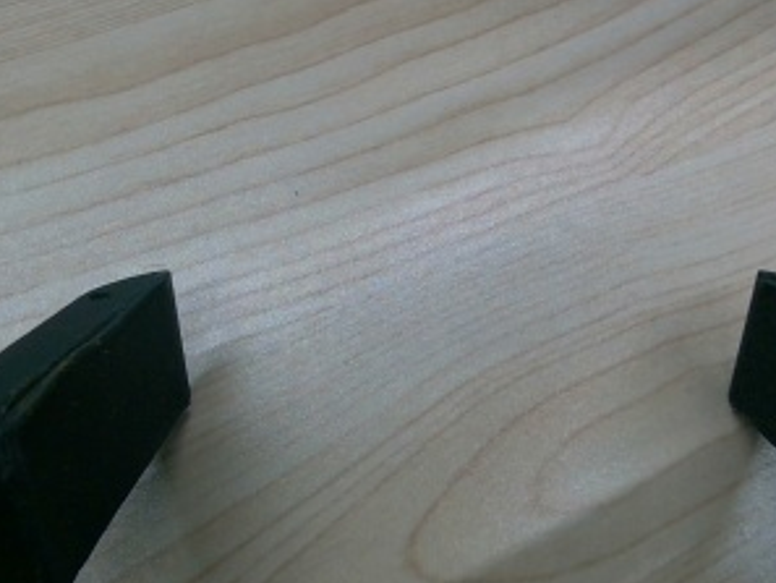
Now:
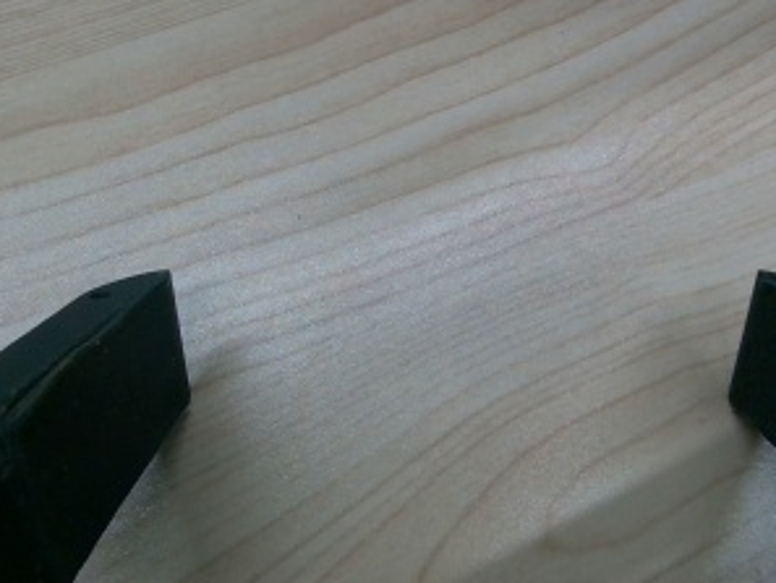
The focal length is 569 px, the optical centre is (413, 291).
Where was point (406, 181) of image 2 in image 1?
[401, 159]
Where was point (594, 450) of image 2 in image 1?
[583, 417]
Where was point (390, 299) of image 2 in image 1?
[385, 272]
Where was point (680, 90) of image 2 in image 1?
[671, 72]
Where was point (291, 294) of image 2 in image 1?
[288, 267]
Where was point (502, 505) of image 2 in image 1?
[493, 469]
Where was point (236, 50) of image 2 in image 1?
[235, 33]
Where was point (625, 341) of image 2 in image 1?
[615, 312]
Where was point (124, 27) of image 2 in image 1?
[125, 10]
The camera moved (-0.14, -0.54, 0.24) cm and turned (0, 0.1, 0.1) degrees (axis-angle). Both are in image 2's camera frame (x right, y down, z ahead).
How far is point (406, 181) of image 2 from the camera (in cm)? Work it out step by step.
Match in image 1: (401, 159)
Lens distortion: small
With the camera's turn undone = (401, 159) rotated by (0, -0.1, -0.1) degrees = (400, 159)
Disparity in y = 159 - 181 = -22 px
Pixels from centre = 159 - 291 = -132 px
Depth = (focal length · move down - pixels from centre · move ahead) / disparity = (569 · (-0.54) - (-132) · 0.24) / (-22) = (-307.26 - (-31.68)) / (-22) = -275.58 / (-22) = 12.5 cm
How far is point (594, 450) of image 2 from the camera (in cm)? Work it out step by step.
Match in image 1: (583, 417)
Lens distortion: small
With the camera's turn undone = (583, 417) rotated by (0, -0.1, -0.1) degrees = (582, 417)
Disparity in y = 417 - 450 = -33 px
Pixels from centre = 417 - 291 = 126 px
Depth = (focal length · move down - pixels from centre · move ahead) / disparity = (569 · (-0.54) - 126 · 0.24) / (-33) = (-307.26 - 30.24) / (-33) = -337.5 / (-33) = 10.2 cm
